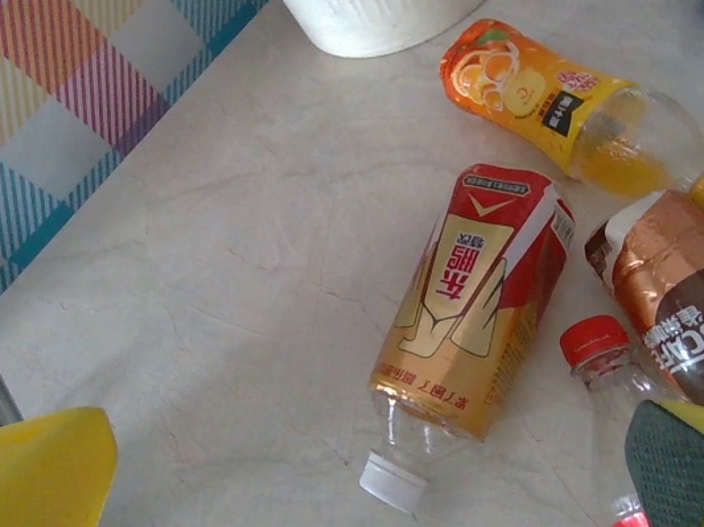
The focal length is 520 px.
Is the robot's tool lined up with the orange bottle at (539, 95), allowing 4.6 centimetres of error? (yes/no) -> no
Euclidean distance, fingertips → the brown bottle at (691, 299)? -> 18.7 centimetres in a straight line.
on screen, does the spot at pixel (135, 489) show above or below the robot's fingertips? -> In the picture, the spot at pixel (135, 489) is below the robot's fingertips.
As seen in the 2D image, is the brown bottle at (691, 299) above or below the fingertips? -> The brown bottle at (691, 299) appears above the fingertips in the 2D image.
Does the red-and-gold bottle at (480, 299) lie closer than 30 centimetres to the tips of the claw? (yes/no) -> yes
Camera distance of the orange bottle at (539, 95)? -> Depth: 31.1 centimetres.
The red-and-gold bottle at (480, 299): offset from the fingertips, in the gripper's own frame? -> It's 5.5 centimetres right, 6.6 centimetres down and 14.4 centimetres forward in the gripper's frame.
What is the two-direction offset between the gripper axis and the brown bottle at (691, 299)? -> The alignment correction needed for the brown bottle at (691, 299) in the gripper frame is 13.7 centimetres right and 4.8 centimetres down.
